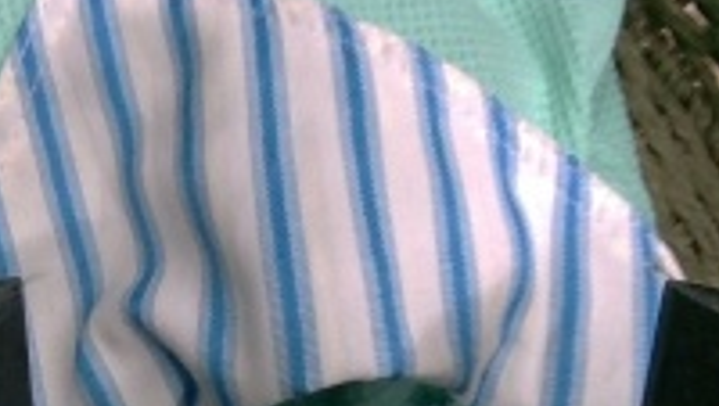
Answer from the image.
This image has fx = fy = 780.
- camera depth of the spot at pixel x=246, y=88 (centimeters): 13
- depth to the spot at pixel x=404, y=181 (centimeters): 13
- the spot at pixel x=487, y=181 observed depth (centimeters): 13
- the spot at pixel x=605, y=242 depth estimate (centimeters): 13
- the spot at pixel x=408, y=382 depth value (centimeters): 13
